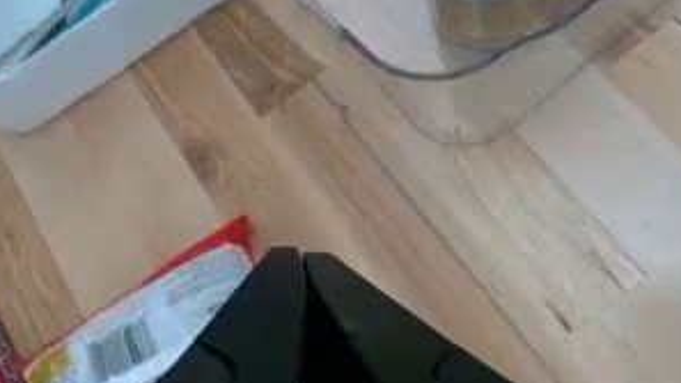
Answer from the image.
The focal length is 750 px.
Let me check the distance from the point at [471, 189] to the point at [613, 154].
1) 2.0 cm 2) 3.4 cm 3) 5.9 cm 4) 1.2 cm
3) 5.9 cm
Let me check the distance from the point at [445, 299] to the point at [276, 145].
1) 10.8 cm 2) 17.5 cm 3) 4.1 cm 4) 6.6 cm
1) 10.8 cm
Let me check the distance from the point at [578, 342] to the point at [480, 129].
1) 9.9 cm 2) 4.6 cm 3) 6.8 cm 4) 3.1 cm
1) 9.9 cm
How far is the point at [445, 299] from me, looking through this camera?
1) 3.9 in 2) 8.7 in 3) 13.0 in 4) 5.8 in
3) 13.0 in
